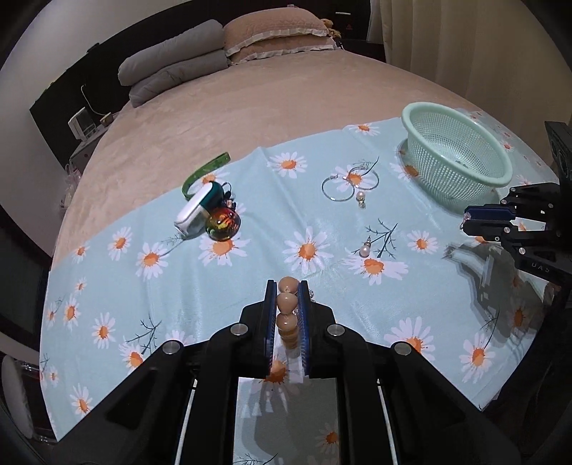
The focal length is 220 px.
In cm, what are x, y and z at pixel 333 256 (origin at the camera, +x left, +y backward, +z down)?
(-5.2, -23.3, 2.5)

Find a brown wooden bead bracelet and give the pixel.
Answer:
(287, 304)

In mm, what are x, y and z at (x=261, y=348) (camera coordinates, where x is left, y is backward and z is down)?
(8, -66, 38)

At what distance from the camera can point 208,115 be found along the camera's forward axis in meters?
0.49

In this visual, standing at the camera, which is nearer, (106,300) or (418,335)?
(418,335)

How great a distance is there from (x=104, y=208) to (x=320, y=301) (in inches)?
17.99

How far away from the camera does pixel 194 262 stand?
246 millimetres

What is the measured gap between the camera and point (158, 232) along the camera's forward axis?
280mm

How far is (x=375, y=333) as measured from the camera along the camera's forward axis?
0.582ft

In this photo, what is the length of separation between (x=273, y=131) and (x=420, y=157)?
26.1 centimetres

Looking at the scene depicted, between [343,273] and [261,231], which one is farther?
[261,231]

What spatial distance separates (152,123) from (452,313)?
0.86m

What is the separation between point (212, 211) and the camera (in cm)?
27.1

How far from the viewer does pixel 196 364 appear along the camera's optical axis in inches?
2.37

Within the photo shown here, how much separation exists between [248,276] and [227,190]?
14.4 centimetres

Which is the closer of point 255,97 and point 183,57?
point 255,97

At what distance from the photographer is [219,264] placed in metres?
0.24

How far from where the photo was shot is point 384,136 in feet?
1.15
